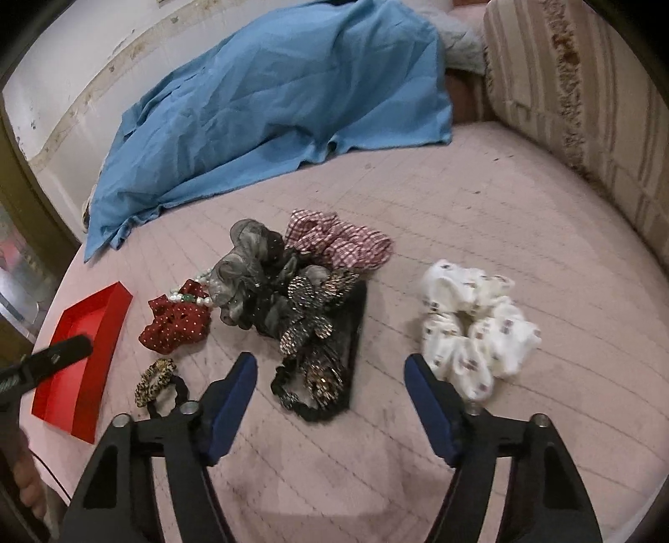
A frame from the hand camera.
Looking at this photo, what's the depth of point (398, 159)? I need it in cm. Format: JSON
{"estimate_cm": 35.1}
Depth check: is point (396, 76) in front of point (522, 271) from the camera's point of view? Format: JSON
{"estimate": false}
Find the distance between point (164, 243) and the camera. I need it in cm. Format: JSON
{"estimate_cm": 38.3}
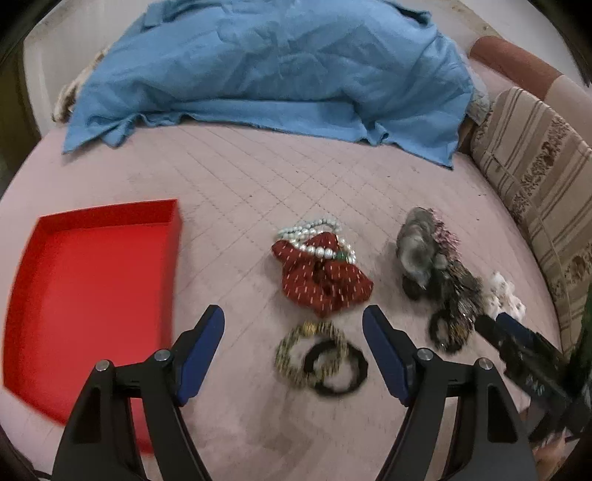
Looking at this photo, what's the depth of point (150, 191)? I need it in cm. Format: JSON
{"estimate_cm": 25.6}
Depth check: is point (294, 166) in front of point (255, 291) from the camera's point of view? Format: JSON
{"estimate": false}
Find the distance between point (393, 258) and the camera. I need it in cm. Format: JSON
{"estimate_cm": 25.6}
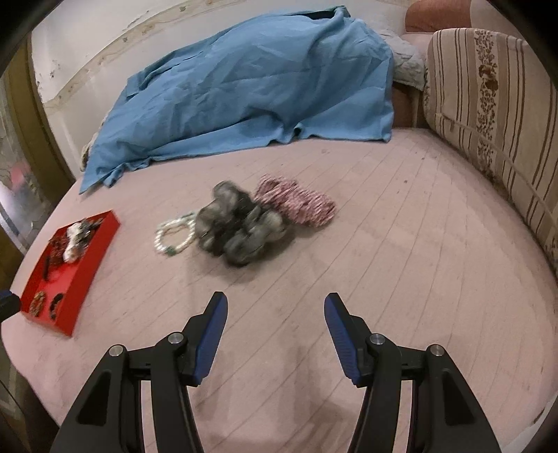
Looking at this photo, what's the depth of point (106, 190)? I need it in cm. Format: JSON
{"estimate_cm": 46.5}
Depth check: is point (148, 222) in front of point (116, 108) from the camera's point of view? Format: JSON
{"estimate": true}
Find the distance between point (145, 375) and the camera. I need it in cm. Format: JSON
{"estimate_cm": 5.8}
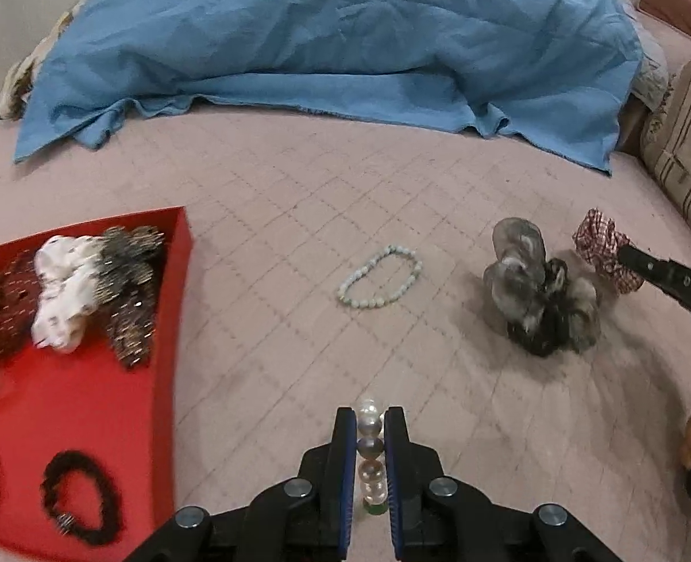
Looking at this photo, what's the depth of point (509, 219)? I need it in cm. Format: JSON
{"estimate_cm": 23.1}
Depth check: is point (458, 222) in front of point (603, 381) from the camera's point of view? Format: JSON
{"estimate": false}
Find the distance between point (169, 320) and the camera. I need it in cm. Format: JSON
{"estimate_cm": 19.3}
